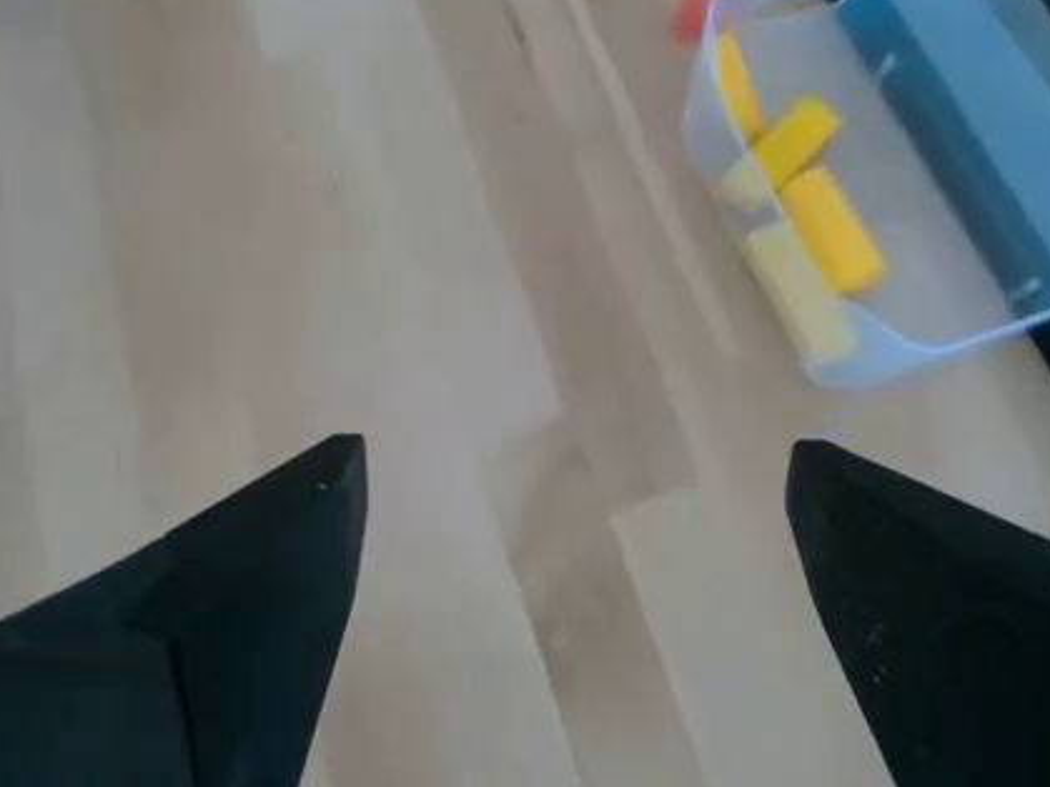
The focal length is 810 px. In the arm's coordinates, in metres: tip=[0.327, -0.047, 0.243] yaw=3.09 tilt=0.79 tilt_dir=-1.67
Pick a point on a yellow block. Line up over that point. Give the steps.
Yellow block: pixel (843, 249)
Going straight down, the gripper lands at: (498, 635)
Offset right in the image ≈ 0.167 m
Offset up in the image ≈ 0.177 m
Image right, in the arm's axes = (cos(yaw), sin(yaw)) = (cos(3.09), sin(3.09)) = (-0.999, 0.052)
Image up, in the arm's axes = (-sin(yaw), cos(yaw)) = (-0.052, -0.999)
Move = offset right × image right + offset up × image up = 0.167 × (-0.999, 0.052) + 0.177 × (-0.052, -0.999) = (-0.176, -0.168) m
Goal = tip + move = (0.327, -0.047) + (-0.176, -0.168) = (0.151, -0.215) m
Distance to move = √((-0.176)² + (-0.168)²) = 0.243 m
Lined up already (within 0.02 m)? 0.243 ≥ 0.02, so no
